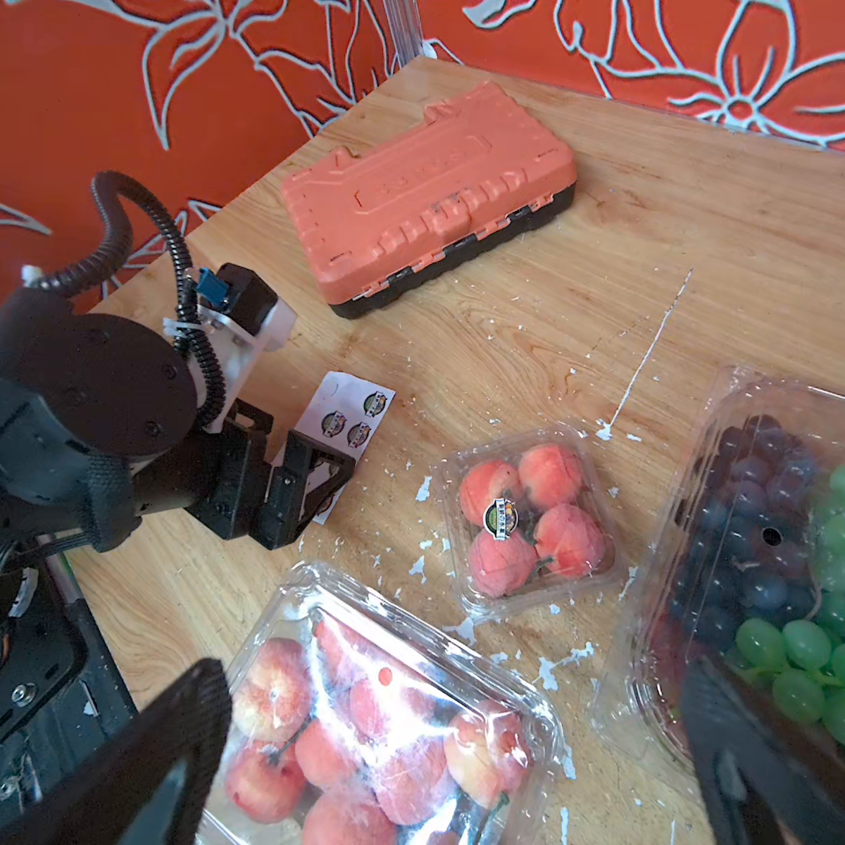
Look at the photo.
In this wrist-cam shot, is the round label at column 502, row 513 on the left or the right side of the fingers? Right
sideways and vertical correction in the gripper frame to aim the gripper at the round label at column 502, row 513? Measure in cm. Right 2.6 centimeters; down 9.6 centimeters
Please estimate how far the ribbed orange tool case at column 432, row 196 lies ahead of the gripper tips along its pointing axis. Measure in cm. 42.1 centimeters
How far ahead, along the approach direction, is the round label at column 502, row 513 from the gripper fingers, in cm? 17.4 centimeters
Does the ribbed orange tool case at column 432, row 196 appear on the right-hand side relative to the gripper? No
